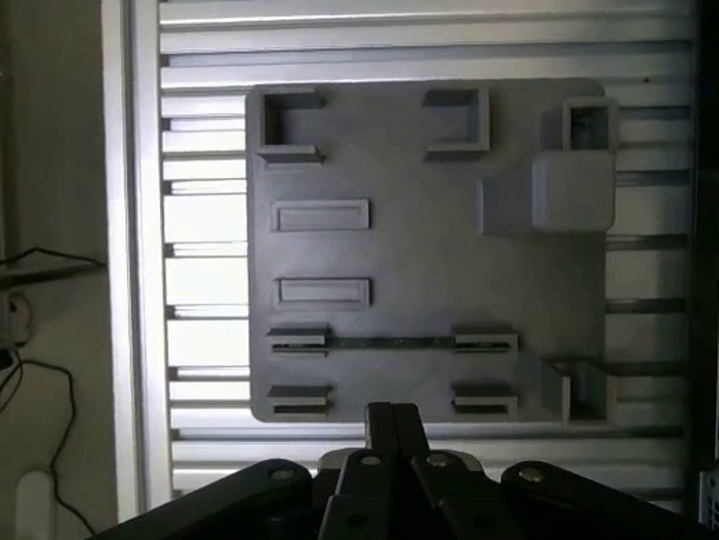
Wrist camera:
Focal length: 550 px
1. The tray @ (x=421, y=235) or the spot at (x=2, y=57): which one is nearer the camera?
the tray @ (x=421, y=235)
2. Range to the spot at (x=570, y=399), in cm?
around 32.2 cm
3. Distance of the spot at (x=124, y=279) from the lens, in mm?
around 343 mm
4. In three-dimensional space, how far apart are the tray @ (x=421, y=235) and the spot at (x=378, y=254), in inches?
around 1.1 in
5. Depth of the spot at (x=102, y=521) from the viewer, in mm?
around 1212 mm
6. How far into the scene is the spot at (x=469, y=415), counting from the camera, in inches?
around 12.5 in
